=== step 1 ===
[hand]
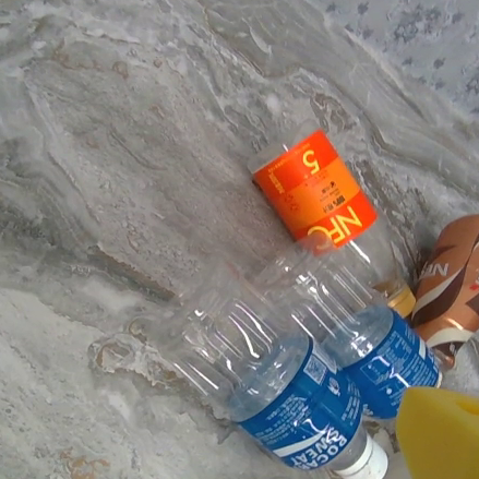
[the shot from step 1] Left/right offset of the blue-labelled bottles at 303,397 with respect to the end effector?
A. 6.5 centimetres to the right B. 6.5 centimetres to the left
A. 6.5 centimetres to the right

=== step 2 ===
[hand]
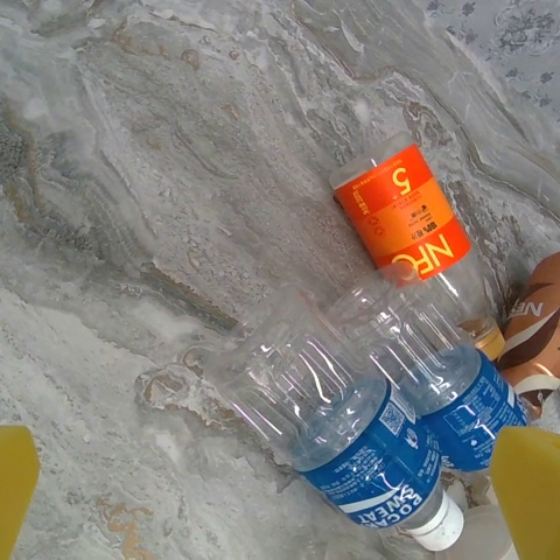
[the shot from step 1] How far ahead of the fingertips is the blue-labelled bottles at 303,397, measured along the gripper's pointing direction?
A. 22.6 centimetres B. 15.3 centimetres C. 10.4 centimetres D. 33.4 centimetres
C. 10.4 centimetres

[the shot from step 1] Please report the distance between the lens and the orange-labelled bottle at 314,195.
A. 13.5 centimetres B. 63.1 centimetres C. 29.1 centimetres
C. 29.1 centimetres

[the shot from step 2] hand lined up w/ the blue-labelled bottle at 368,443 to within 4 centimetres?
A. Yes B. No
B. No

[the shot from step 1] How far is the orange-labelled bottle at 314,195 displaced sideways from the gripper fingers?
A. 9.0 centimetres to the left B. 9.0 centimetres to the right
B. 9.0 centimetres to the right

